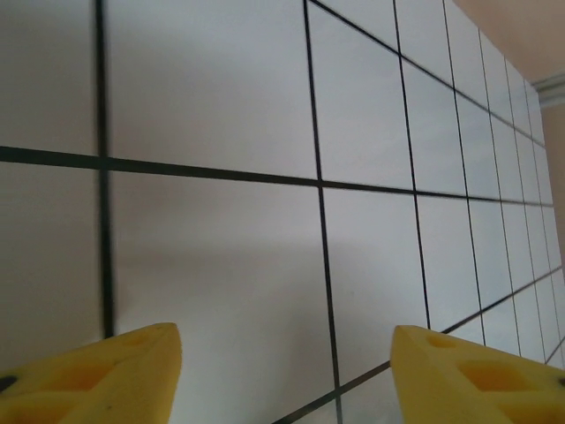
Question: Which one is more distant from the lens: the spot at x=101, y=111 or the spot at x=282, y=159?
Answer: the spot at x=282, y=159

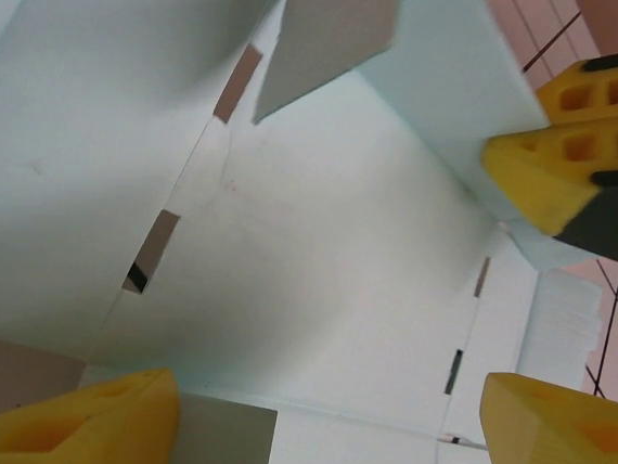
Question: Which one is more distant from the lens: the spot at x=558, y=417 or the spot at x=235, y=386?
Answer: the spot at x=235, y=386

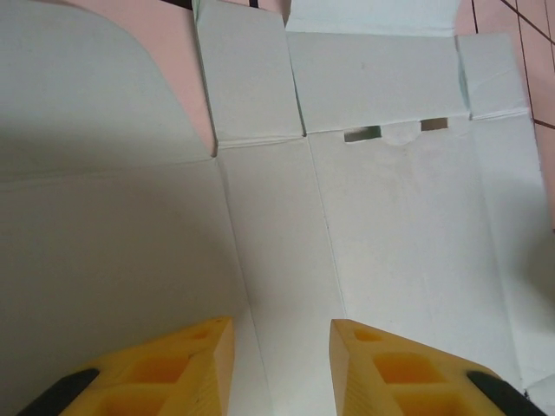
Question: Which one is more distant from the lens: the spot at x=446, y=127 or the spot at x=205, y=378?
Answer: the spot at x=446, y=127

